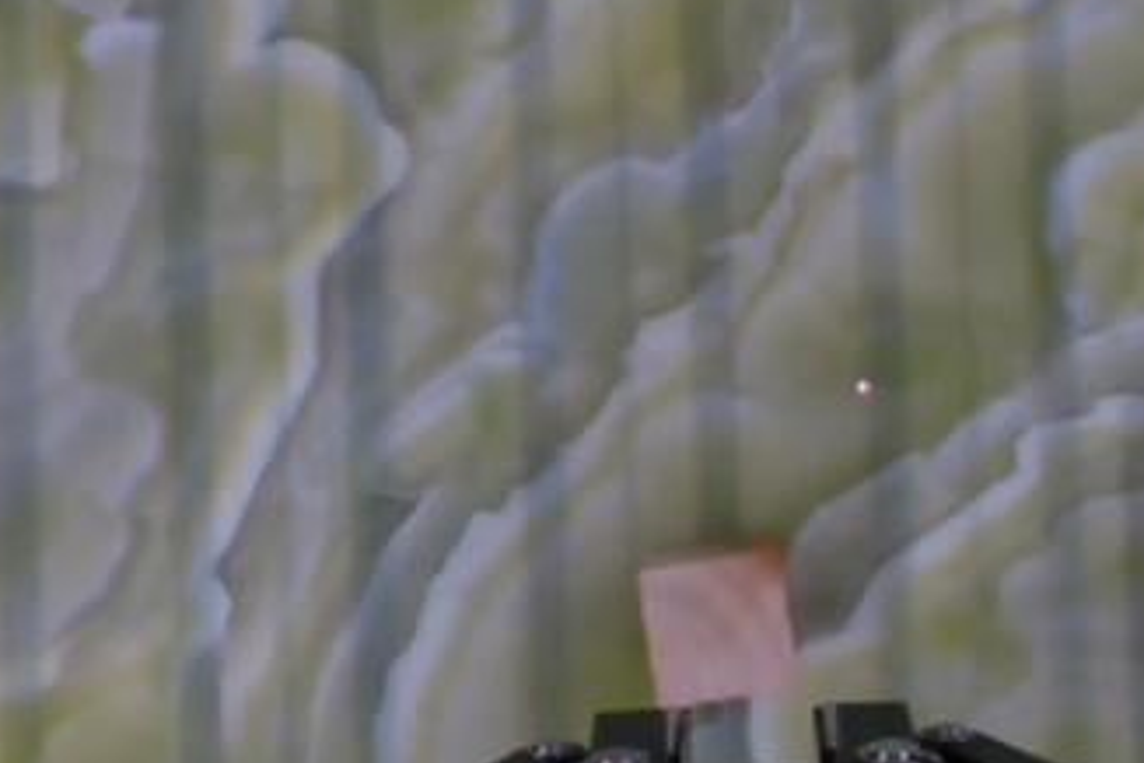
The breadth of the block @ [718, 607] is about 30 millimetres.
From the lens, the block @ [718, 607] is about 335 millimetres away.
